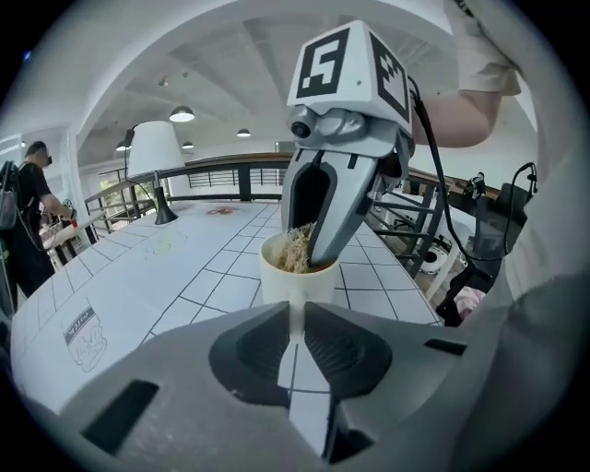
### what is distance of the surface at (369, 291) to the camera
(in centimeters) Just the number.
19.9

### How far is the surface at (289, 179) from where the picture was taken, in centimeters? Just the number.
15.0

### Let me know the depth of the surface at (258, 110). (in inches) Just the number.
174.8

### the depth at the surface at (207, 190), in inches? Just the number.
244.4

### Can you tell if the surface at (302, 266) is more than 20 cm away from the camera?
no

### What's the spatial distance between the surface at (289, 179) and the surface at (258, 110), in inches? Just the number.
265.4

